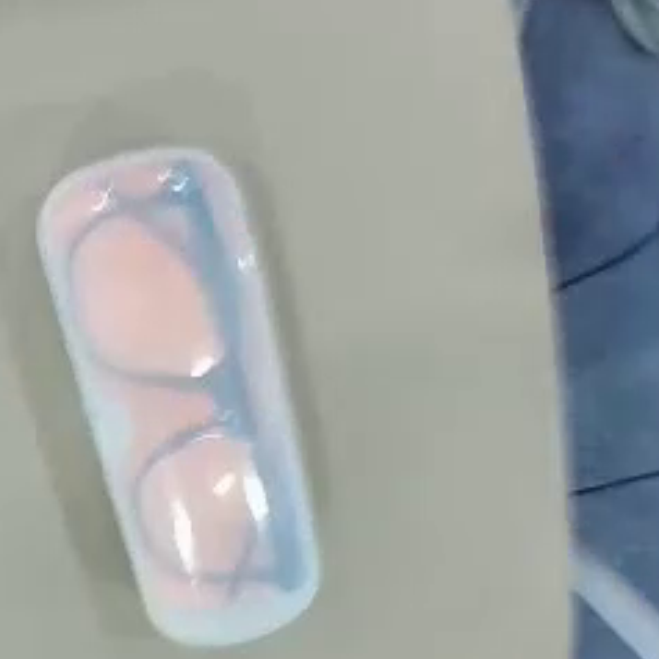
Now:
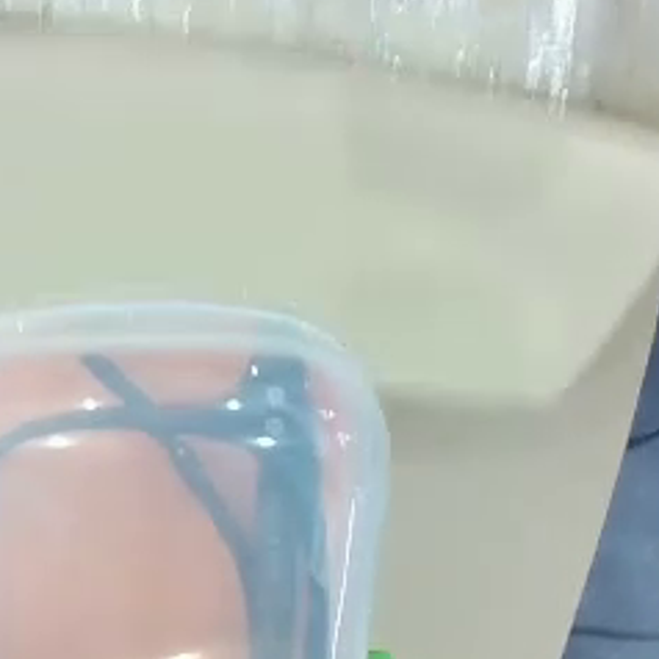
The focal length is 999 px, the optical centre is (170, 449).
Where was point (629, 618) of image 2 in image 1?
out of view
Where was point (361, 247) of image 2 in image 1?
out of view
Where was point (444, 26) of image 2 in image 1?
out of view
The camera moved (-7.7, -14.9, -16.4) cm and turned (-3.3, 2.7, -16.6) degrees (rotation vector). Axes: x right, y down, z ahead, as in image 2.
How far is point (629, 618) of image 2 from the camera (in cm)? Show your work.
Same point in image 1: out of view, so can't triangulate
Depth ≈ 156.0 cm
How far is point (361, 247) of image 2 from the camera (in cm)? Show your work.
Same point in image 1: out of view, so can't triangulate
Depth ≈ 31.5 cm
